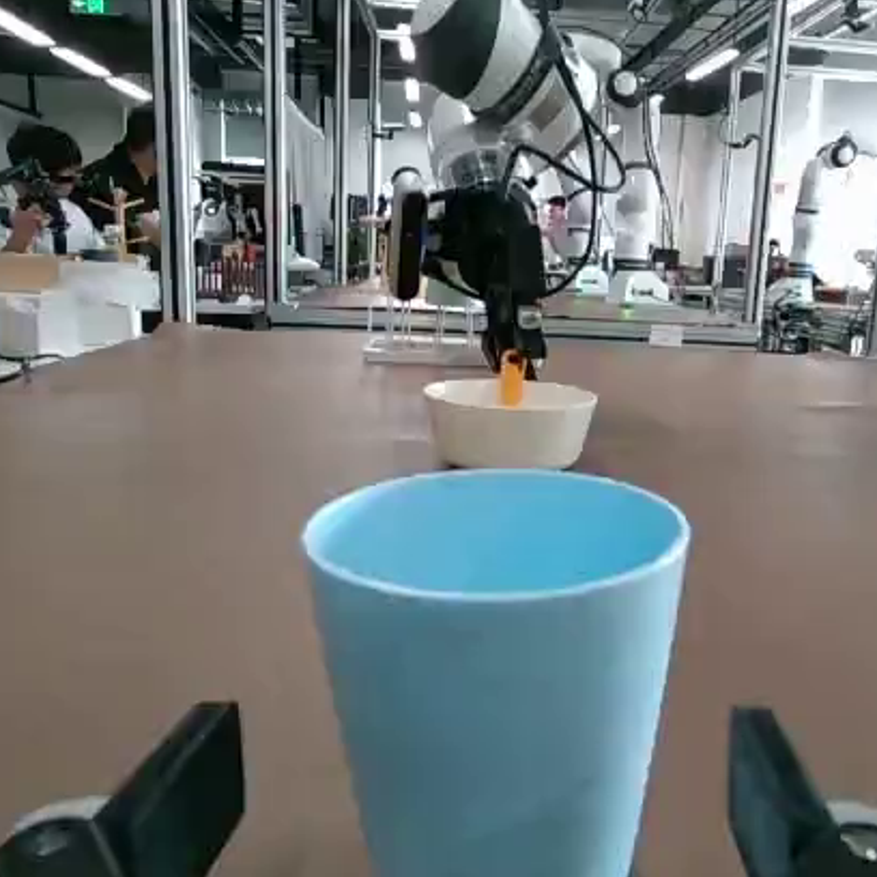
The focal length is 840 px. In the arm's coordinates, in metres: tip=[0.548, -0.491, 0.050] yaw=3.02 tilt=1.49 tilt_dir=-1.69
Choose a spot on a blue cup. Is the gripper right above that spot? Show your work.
Blue cup: pixel (499, 712)
Where the gripper would land: (487, 837)
Offset right in the picture ≈ 0.002 m
Offset up in the picture ≈ -0.009 m (measured in the arm's xy plane; from this camera angle, the point appears above the landing spot)
Picture right, in the arm's axes = (cos(yaw), sin(yaw)) = (cos(3.02), sin(3.02)) = (-0.993, 0.121)
Picture up, in the arm's axes = (-sin(yaw), cos(yaw)) = (-0.121, -0.993)
Move = offset right × picture right + offset up × picture up = 0.002 × (-0.993, 0.121) + (-0.009) × (-0.121, -0.993) = (-0.001, 0.009) m
Target = tip + move = (0.548, -0.491) + (-0.001, 0.009) = (0.547, -0.482) m
Length of the move = √((-0.001)² + 0.009²) = 0.009 m
Lined up (within 0.02 m)? 0.009 < 0.02, so yes
